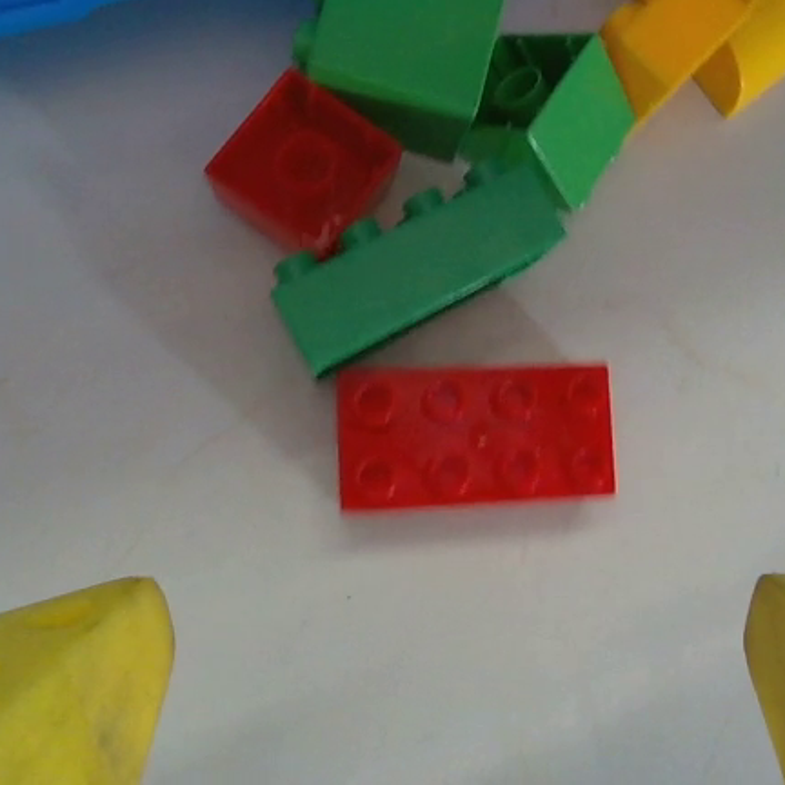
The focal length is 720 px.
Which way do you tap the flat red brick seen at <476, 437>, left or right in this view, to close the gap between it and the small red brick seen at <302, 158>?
Left
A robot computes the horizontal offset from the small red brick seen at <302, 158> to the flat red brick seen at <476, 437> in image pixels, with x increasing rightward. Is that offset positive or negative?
Positive
